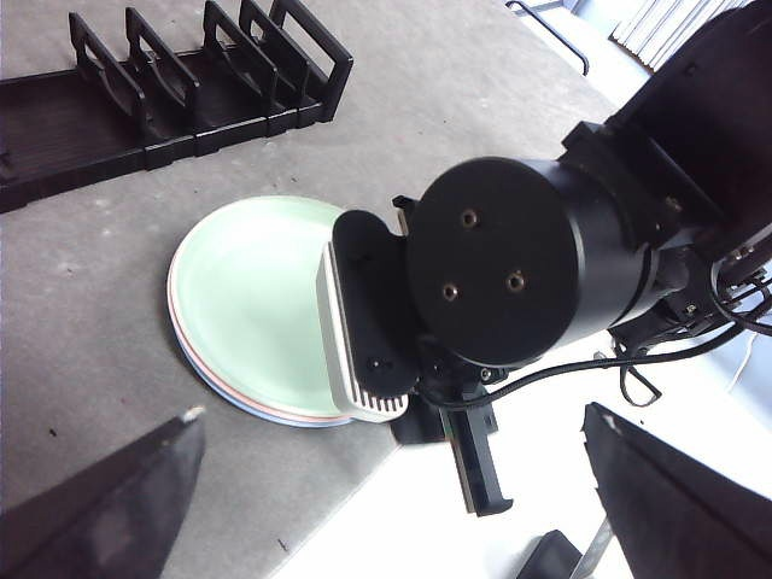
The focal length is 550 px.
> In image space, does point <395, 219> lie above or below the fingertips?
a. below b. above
b
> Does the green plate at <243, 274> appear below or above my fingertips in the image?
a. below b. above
b
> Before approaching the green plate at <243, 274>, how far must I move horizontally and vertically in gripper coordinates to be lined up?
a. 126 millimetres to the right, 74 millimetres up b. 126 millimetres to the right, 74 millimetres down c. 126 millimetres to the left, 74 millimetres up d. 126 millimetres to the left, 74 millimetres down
d
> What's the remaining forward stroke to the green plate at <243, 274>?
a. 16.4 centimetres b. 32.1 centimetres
b
